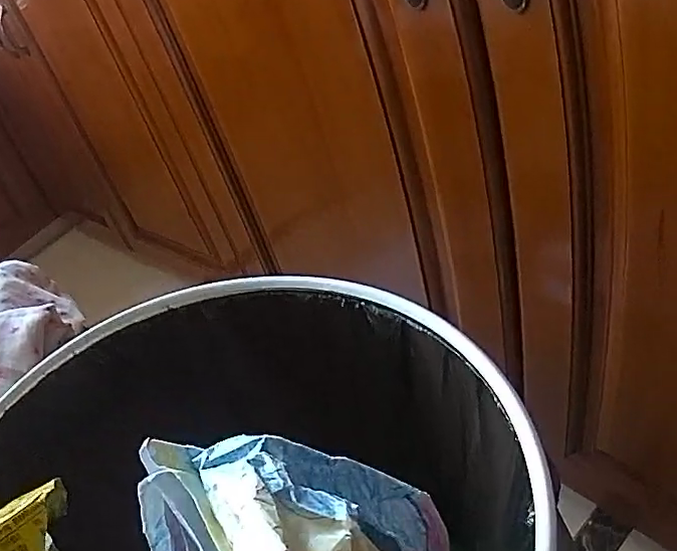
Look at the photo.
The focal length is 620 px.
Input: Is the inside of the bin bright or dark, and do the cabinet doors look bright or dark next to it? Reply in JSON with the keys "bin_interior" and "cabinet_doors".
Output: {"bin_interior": "dark", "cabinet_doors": "bright"}
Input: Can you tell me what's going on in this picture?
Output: A round, dark-lined bin with a pale rim holds a crumpled, pale multicoloured wad and something yellow, in front of glossy brown wooden cabinets.
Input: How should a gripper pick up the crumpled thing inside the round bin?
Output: Pinch a raised fold gently, then lift straight up
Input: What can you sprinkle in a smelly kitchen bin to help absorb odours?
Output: Baking soda
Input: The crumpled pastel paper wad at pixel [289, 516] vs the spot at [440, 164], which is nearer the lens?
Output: the crumpled pastel paper wad at pixel [289, 516]
